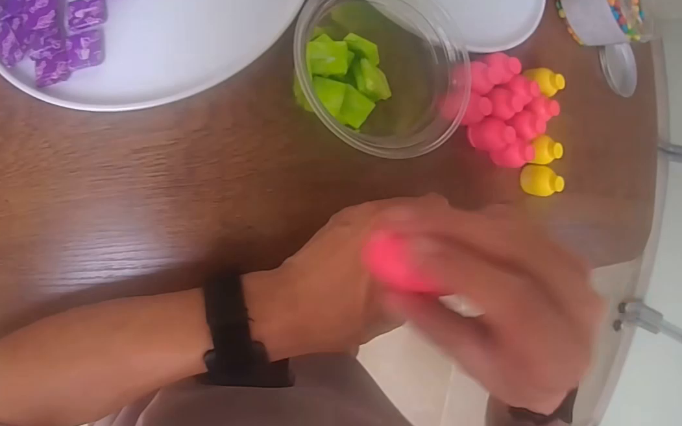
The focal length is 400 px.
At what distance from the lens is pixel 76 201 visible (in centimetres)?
21.4

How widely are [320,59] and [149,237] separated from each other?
0.509ft

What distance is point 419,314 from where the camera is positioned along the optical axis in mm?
156

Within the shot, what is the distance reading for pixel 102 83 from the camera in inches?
7.66

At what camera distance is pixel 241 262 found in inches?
10.47

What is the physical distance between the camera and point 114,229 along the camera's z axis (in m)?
0.23

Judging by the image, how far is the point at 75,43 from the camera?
183mm

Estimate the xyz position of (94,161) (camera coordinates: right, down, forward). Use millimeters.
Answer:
(-152, -37, 216)

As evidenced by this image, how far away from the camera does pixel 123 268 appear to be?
231 mm

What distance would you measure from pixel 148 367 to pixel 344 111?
7.56 inches

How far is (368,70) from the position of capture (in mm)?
238

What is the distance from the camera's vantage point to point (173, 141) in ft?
0.77

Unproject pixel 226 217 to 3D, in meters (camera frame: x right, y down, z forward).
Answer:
(-0.075, 0.002, 0.254)

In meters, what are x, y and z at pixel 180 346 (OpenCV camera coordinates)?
(-0.085, 0.072, 0.195)
